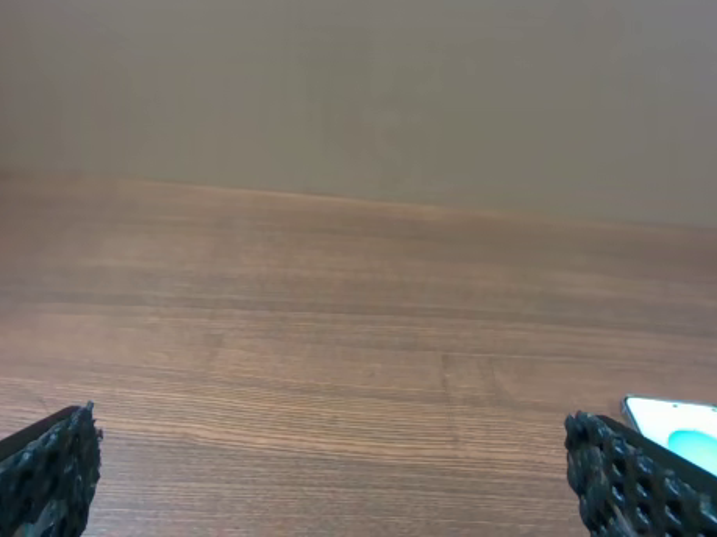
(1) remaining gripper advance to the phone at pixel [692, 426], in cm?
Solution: Approx. 17.8 cm
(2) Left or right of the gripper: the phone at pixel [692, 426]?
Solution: Right
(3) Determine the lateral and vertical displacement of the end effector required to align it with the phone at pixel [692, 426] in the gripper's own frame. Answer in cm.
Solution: 23.1 cm to the right and 17.4 cm down
